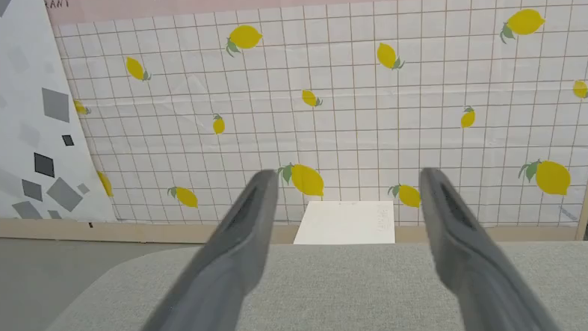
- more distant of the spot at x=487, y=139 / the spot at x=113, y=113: the spot at x=113, y=113
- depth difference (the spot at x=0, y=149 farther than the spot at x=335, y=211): 0.193 m
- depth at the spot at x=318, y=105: 0.867 m
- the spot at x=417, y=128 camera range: 0.839 m
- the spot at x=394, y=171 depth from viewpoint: 0.895 m
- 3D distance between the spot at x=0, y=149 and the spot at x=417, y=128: 1.159 m
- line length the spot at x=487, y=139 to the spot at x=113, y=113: 0.929 m
